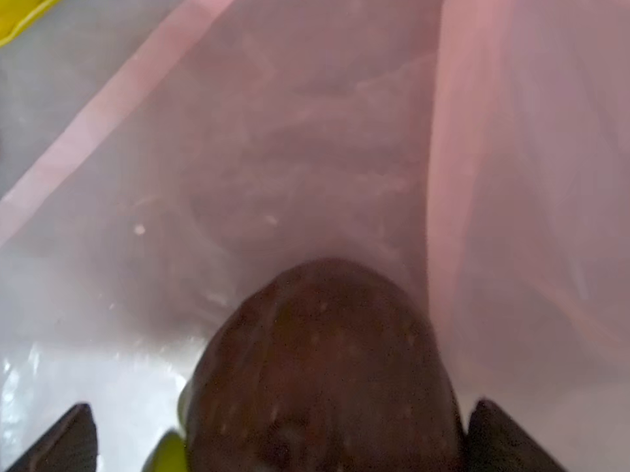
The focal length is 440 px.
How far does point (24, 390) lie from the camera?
138mm

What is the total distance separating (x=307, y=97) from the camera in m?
0.108

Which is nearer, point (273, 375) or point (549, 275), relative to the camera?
point (273, 375)

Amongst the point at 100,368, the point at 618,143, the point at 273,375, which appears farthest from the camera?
the point at 100,368

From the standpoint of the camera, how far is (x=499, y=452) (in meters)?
0.090

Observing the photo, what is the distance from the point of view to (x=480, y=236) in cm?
11.5

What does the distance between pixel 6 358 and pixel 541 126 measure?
0.540 ft

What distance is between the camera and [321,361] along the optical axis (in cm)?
8.3

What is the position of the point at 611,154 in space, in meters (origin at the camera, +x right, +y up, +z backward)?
(0.069, 0.018, -0.107)

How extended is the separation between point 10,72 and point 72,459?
94 mm

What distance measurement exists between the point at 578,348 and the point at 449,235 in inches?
1.63

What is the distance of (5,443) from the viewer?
143 mm

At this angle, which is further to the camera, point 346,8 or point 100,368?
point 100,368

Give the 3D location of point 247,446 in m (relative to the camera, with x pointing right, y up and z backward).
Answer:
(-0.012, -0.033, -0.079)

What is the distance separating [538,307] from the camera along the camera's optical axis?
0.119m

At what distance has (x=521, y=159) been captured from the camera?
0.109 meters

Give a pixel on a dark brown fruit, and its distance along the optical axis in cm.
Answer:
(325, 409), 7.9 cm

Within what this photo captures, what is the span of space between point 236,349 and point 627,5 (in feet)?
0.359
